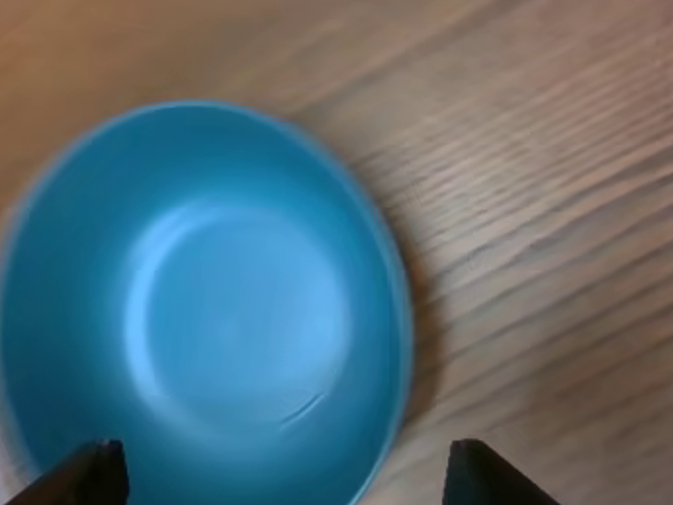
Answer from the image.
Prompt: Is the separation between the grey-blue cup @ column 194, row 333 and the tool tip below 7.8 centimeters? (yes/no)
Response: no

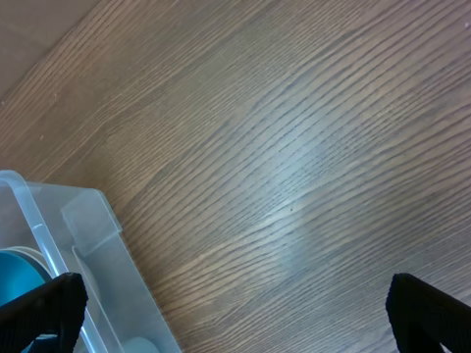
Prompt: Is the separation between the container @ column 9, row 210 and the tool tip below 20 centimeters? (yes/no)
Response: no

